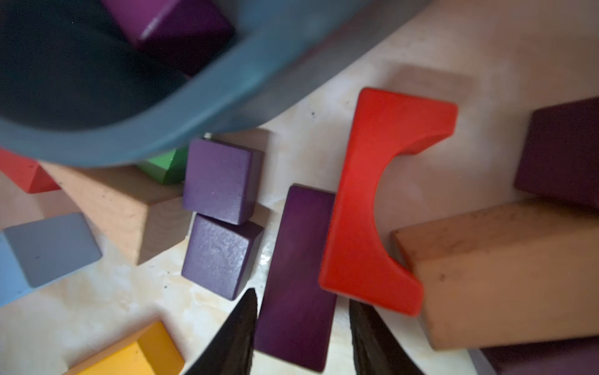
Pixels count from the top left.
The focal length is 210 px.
Is point (x=348, y=325) further away from the camera than point (x=479, y=321)?
Yes
The long purple brick at (x=296, y=246) is less than 7.3 in from camera, true?
Yes
Could you estimate how far point (x=311, y=157) is from the camera? Measure in inches.
3.8 in
If I'm looking through this camera, how far away is point (x=409, y=262)? Measure in inches.
2.8 in
the camera and point (x=449, y=55) more than 7.7 in apart?
No
how far is point (x=479, y=321) from the long purple brick at (x=296, y=246) in real life
Measure in inches.
2.5 in
For the log: distance between point (x=449, y=55) and point (x=348, y=325)? Measure in inches.
4.7 in
Along the viewing direction, how far away is point (x=424, y=80)? Measure in inches.
3.3 in
